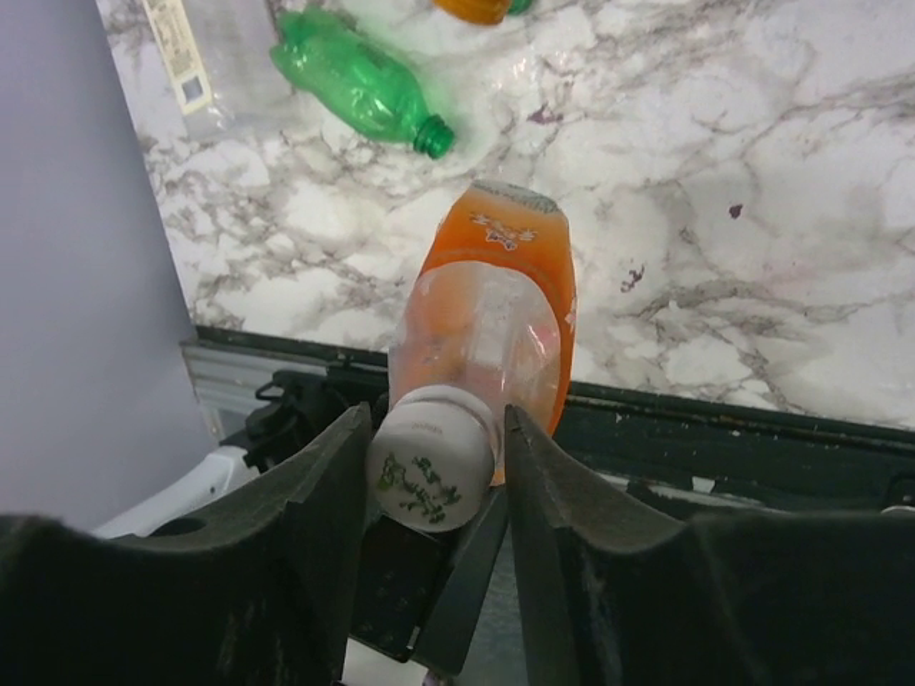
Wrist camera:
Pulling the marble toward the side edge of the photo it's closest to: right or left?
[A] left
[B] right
B
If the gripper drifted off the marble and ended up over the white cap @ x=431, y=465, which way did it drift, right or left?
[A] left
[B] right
A
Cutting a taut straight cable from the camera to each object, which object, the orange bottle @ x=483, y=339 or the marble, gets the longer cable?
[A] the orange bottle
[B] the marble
B
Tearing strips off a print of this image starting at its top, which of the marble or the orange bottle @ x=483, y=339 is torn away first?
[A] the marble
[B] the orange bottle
A
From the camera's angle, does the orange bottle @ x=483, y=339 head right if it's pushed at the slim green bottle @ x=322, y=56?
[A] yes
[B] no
B
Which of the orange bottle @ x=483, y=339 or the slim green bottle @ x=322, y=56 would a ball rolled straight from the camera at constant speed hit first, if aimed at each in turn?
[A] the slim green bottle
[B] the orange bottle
B
